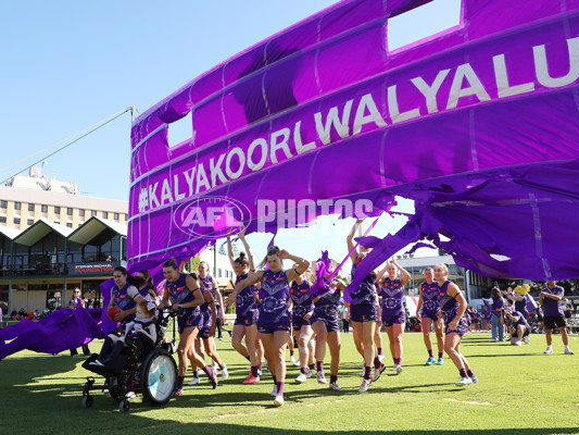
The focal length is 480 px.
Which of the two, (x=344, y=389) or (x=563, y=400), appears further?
(x=344, y=389)

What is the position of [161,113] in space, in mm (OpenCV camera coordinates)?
(-3363, -2722, 12456)

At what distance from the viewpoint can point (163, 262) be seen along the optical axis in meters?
11.2

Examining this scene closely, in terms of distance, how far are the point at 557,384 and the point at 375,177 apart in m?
4.26

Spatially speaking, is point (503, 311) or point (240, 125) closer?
point (240, 125)

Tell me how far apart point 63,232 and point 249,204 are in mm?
35218

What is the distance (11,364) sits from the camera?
11584 mm

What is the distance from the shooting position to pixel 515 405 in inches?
233

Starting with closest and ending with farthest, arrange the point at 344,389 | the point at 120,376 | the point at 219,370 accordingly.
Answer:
the point at 120,376 < the point at 344,389 < the point at 219,370

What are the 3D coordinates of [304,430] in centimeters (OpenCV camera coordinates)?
(15, 213, 482)

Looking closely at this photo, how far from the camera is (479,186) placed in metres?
5.52

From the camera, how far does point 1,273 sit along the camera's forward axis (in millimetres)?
40657

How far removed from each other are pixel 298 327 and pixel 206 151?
14.9 feet

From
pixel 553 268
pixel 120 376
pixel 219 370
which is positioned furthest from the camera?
pixel 219 370

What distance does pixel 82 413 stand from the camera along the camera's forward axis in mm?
5784

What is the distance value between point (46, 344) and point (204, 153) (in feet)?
16.8

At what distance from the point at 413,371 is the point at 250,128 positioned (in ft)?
18.8

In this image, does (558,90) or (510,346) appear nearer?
(558,90)

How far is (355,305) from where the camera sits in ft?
25.1

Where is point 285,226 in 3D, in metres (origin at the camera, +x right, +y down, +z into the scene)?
(-0.08, 0.16, 8.50)

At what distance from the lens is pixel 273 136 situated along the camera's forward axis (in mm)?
9049

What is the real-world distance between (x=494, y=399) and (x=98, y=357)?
5.10 meters

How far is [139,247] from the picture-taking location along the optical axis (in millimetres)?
12749
